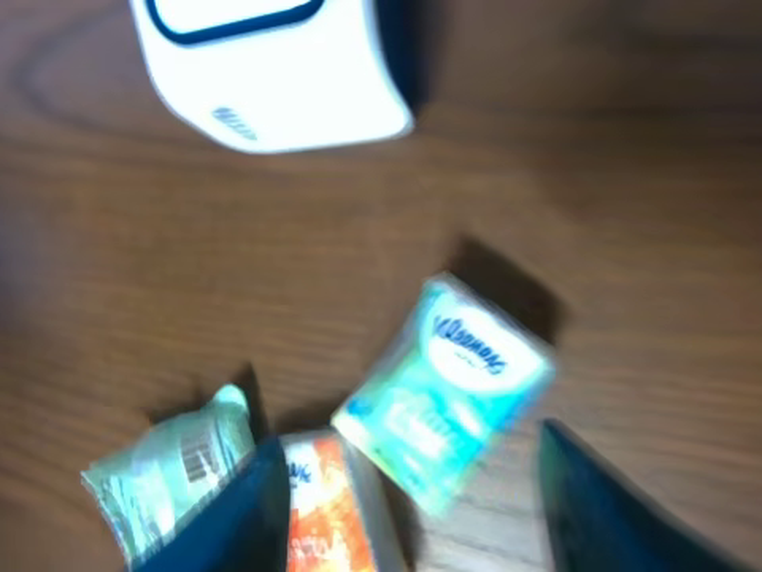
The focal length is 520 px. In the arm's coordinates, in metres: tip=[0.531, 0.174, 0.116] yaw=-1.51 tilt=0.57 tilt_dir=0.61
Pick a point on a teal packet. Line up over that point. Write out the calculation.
Teal packet: pixel (464, 371)
Where the gripper would land: (480, 397)
Gap right in the picture ≈ -0.005 m
Gap up in the picture ≈ 0.009 m
Picture right, in the arm's axes = (cos(yaw), sin(yaw)) = (cos(-1.51), sin(-1.51)) = (0.061, -0.998)
Picture up, in the arm's axes = (-sin(yaw), cos(yaw)) = (0.998, 0.061)
Move = gap right × picture right + gap up × picture up = -0.005 × (0.061, -0.998) + 0.009 × (0.998, 0.061) = (0.009, 0.006) m
New position = tip + move = (0.531, 0.174) + (0.009, 0.006) = (0.540, 0.180) m
Distance to move = √(0.009² + 0.006²) = 0.011 m
Already lined up (within 0.02 m)? 0.011 < 0.02, so yes
